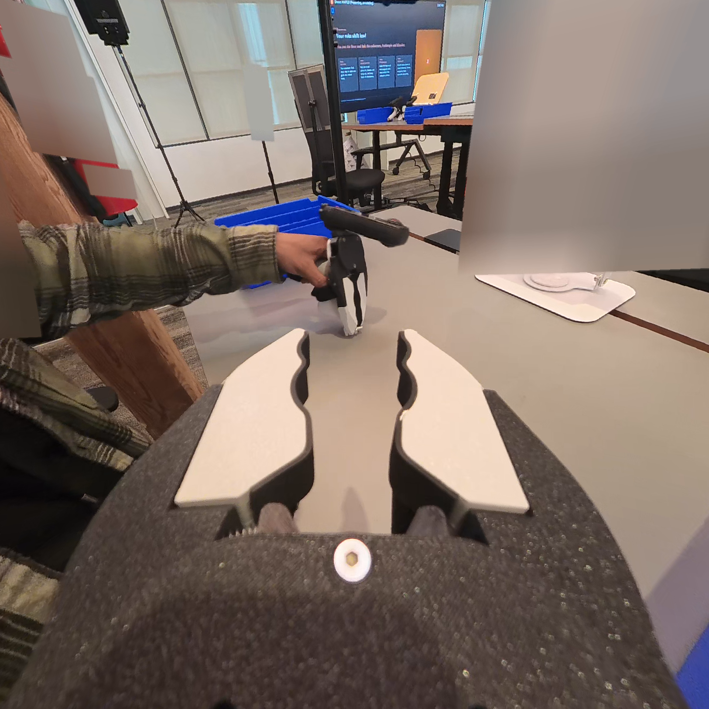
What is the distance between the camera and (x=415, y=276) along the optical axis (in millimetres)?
621

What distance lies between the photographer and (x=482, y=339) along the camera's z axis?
1.476 feet

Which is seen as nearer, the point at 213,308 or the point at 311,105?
the point at 213,308

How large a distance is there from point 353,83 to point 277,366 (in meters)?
4.872

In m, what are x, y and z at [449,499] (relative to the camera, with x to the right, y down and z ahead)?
(0.020, 0.031, 0.063)

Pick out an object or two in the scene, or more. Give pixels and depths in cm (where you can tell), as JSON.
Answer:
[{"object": "blue bin", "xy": [275, 220]}, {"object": "wooden post", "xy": [126, 356], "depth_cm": 81.4}, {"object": "table", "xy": [498, 383]}]

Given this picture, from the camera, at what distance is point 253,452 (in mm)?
71

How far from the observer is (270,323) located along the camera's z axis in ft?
1.743

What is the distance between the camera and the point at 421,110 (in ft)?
7.246

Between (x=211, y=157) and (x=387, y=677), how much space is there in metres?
5.508

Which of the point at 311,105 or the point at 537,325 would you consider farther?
the point at 311,105

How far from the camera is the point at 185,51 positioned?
367.2cm

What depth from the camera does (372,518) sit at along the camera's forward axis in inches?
10.72

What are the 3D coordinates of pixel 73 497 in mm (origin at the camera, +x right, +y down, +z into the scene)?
(-266, 135, 282)

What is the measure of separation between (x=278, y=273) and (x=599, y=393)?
44.6 cm

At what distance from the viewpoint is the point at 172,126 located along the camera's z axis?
392.0 cm

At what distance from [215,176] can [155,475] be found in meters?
5.477

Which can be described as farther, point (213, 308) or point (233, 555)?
point (213, 308)
